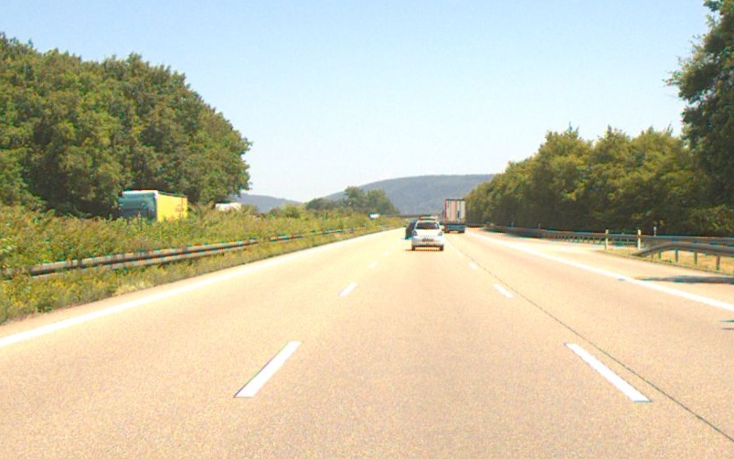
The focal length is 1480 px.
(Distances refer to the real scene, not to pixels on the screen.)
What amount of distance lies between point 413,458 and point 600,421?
2.39 meters

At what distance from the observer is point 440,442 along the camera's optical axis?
10387 millimetres

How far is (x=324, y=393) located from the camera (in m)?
13.3

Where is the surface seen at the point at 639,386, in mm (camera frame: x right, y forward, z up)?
(2579, 13846, -1411)

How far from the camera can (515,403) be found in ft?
41.0

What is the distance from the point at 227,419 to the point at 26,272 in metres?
14.4

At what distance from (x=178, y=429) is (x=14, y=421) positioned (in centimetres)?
141

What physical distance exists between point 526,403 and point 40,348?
758cm

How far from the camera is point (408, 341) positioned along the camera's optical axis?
19094 mm

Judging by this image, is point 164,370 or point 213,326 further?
point 213,326

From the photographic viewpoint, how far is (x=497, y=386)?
45.5ft

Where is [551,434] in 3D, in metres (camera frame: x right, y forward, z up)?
(1.34, 10.64, -1.42)

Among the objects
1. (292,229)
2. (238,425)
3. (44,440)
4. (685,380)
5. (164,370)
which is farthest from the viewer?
(292,229)

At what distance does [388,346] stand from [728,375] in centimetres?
482

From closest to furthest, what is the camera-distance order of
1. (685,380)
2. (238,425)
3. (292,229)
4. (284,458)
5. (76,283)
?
(284,458) < (238,425) < (685,380) < (76,283) < (292,229)

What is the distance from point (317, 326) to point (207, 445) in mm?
11382

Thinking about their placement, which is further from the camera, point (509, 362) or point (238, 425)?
point (509, 362)

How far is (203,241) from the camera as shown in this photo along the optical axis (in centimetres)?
4641

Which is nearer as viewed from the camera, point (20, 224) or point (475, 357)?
point (475, 357)

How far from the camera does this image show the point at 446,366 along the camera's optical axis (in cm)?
1588

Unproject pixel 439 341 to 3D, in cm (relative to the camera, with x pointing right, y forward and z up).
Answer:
(94, 1910, -138)

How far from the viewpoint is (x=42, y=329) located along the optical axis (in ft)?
68.7

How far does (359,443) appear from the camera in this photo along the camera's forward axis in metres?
10.2
